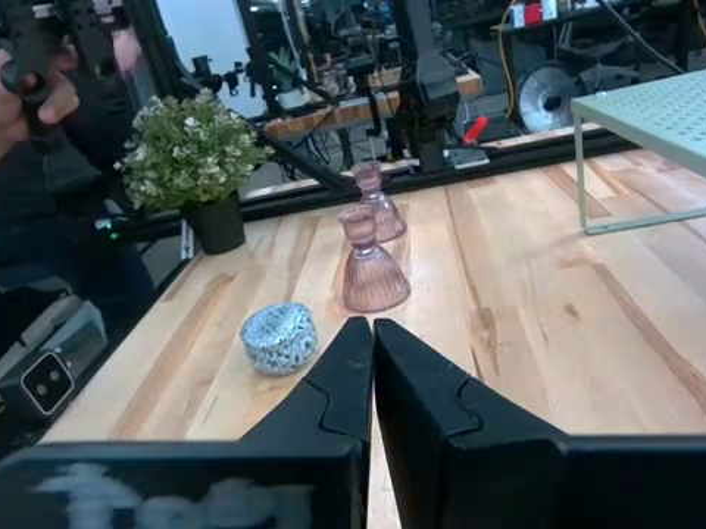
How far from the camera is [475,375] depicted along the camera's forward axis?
1.171 feet

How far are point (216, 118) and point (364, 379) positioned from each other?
0.602m

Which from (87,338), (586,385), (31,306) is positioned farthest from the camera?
(31,306)

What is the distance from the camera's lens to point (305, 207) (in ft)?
2.561

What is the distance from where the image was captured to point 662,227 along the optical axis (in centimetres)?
48.4

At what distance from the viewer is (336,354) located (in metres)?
0.084

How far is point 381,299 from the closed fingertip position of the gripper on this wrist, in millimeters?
360

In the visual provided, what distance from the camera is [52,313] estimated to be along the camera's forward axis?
278.2cm

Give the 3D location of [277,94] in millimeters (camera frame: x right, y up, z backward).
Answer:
(-318, 707, -1978)

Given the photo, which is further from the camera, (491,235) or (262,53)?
(262,53)

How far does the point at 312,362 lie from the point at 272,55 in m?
1.877

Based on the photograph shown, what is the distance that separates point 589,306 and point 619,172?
1.047 ft

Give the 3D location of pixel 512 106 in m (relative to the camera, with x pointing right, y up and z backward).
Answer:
(1.160, 1.153, -3.526)

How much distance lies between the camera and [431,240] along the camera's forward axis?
1.886 ft

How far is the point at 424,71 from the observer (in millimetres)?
660

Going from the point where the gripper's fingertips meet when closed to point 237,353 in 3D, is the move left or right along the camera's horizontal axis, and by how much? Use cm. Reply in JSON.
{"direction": "left", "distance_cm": 11.6}

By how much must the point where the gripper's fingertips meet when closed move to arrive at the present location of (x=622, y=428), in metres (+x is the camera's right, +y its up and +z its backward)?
(0.155, -0.080, -0.181)

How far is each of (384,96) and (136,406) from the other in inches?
58.79

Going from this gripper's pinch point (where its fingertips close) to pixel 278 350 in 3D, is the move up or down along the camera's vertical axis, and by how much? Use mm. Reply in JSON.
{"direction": "down", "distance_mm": 51}

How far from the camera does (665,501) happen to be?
0.036 m

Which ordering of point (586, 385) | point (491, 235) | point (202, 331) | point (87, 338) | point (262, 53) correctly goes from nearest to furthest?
point (586, 385) < point (202, 331) < point (491, 235) < point (262, 53) < point (87, 338)

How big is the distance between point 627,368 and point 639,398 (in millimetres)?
30

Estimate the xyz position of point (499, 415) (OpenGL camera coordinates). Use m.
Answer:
(0.019, -0.020, -0.065)

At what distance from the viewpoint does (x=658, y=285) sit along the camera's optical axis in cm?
40.4

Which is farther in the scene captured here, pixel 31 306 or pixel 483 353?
pixel 31 306

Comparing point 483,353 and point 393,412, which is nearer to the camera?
point 393,412

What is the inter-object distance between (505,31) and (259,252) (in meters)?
3.680
